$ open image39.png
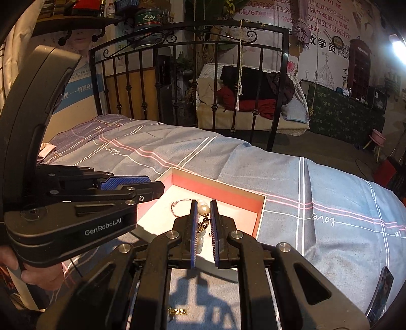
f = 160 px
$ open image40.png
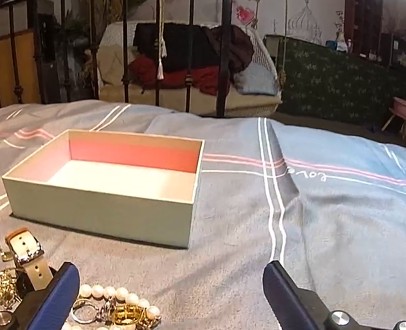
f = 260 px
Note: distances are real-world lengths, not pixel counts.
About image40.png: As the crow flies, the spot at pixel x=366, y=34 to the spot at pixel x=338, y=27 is 0.368m.
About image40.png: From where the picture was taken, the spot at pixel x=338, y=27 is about 2.399m away.
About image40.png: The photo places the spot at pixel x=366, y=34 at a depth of 2.338m.
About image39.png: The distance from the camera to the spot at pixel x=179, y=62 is 1.864m.
